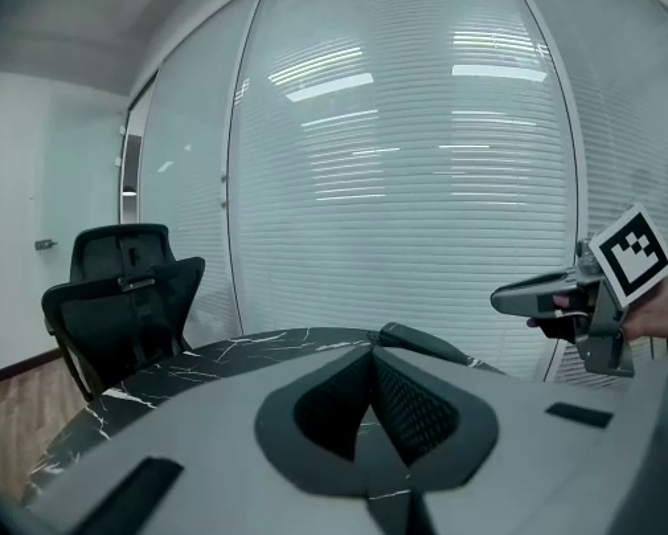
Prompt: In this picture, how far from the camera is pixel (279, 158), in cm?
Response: Pixel (279, 158) sits about 58 cm away.

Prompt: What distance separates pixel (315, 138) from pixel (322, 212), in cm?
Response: Straight line: 22 cm.

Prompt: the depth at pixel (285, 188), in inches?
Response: That's 23 in.

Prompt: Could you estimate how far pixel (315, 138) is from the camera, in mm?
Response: Close to 516 mm.

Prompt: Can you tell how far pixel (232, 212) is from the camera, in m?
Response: 0.70 m from the camera.

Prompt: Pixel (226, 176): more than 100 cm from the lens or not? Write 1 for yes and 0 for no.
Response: 0

